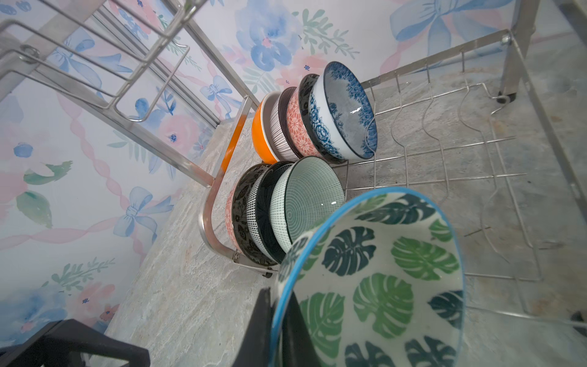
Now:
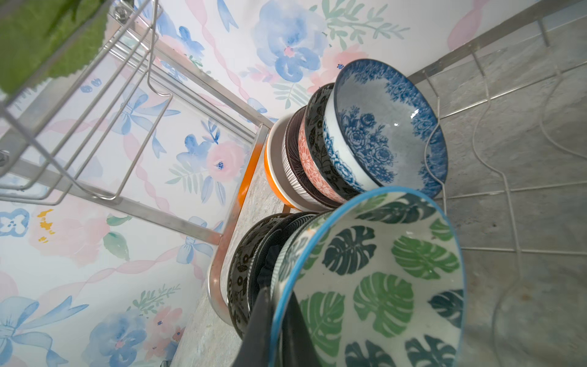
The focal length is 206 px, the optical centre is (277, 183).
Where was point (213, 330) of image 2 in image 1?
[164, 293]
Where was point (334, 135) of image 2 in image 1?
[321, 106]
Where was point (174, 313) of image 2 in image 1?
[105, 290]
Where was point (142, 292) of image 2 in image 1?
[65, 266]
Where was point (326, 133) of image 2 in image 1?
[313, 105]
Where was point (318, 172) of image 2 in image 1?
[305, 131]
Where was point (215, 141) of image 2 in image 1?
[170, 112]
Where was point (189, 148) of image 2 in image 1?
[139, 113]
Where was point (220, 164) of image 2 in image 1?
[173, 137]
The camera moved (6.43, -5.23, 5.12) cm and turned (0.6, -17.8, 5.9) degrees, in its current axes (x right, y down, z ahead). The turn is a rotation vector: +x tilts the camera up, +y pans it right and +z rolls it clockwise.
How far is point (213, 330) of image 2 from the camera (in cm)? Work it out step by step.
Same point in image 1: (164, 293)
Lens distortion: small, but non-square pixels can throw off triangulation
Estimated depth: about 46.0 cm
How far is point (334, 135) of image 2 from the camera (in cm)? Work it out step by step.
Same point in image 1: (321, 106)
Lens distortion: small
With the camera's turn undone = (321, 106) rotated by (-0.6, 17.8, -5.9) degrees = (385, 91)
Shift in x = 385 - 334 = 51 px
Pixels from centre = 385 - 277 = 108 px
Depth = (focal length * move right - pixels from centre * move ahead) / shift = (206 * 6.43 - 108 * 5.12) / 51 = (1324.58 - 552.96) / 51 = 771.62 / 51 = 15.1 cm
